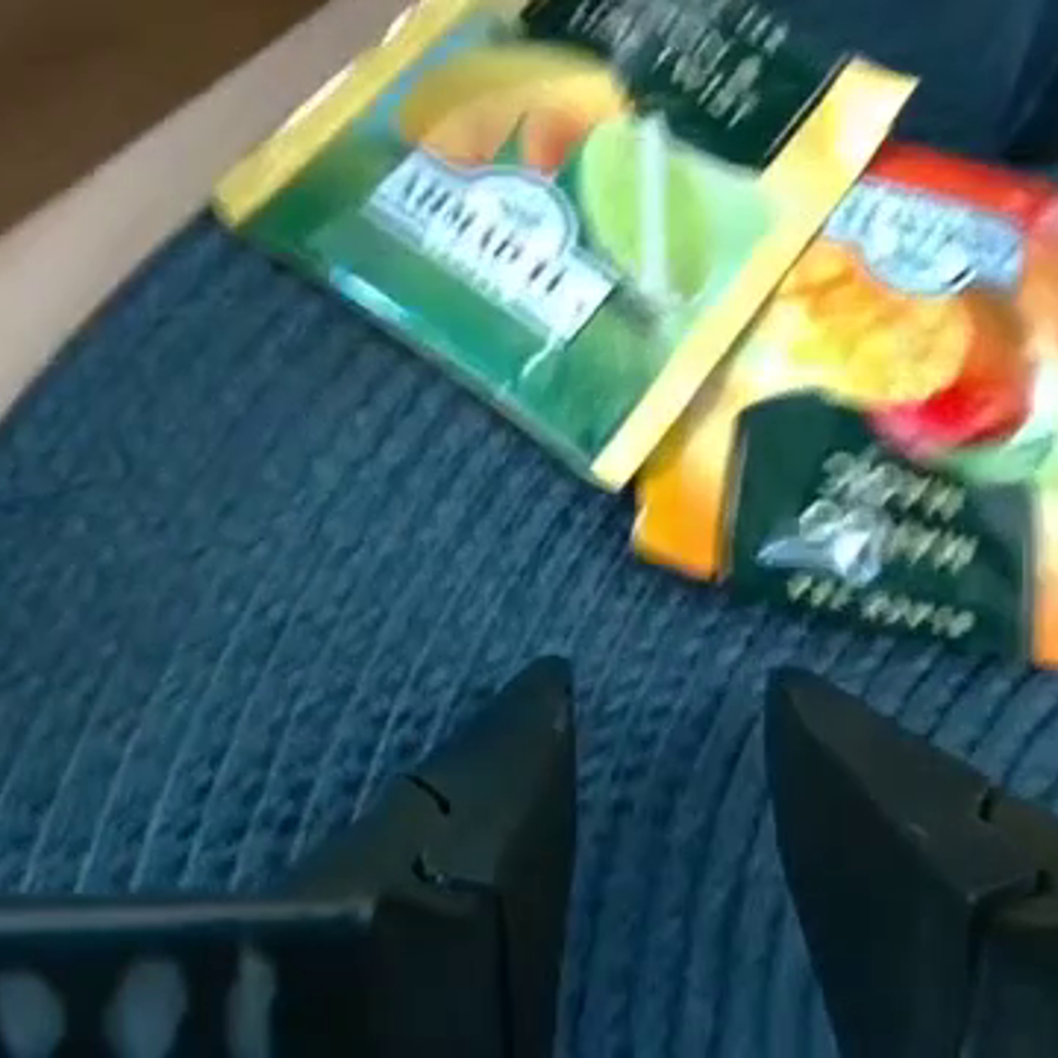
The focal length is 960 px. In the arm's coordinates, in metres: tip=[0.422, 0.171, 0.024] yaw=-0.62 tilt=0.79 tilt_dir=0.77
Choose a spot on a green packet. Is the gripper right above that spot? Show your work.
Green packet: pixel (559, 207)
Going straight down, the gripper lands at: (677, 710)
Gap right in the image ≈ -0.016 m
Gap up in the image ≈ 0.065 m
Image right, in the arm's axes = (cos(yaw), sin(yaw)) = (cos(-0.62), sin(-0.62)) = (0.814, -0.581)
Image up, in the arm's axes = (-sin(yaw), cos(yaw)) = (0.581, 0.814)
Move = gap right × image right + gap up × image up = -0.016 × (0.814, -0.581) + 0.065 × (0.581, 0.814) = (0.025, 0.062) m
New position = tip + move = (0.422, 0.171) + (0.025, 0.062) = (0.447, 0.233) m
Length of the move = √(0.025² + 0.062²) = 0.067 m
Lined up (within 0.02 m)? 0.067 ≥ 0.02, so no
